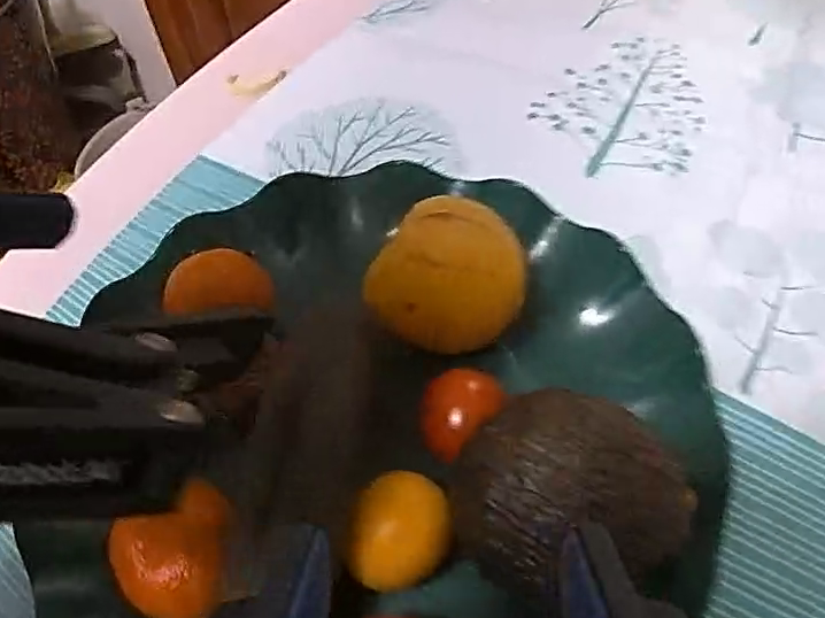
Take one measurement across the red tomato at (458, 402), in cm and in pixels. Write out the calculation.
True span ≈ 2.8 cm
Edge pixels: (424, 440), (485, 373)
Span in the image = √((485 - 424)² + (440 - 373)²) = 91 px
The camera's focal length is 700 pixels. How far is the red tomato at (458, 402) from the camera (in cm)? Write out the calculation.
Depth = focal length · true span / span in the image = 700 · 2.8 / 91 = 21.5 cm
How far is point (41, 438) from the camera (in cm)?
9.5
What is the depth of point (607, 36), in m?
0.365
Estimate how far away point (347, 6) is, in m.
0.396
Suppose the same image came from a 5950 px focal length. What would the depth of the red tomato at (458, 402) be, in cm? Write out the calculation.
Depth = focal length · true span / span in the image = 5950 · 2.8 / 91 = 183.1 cm
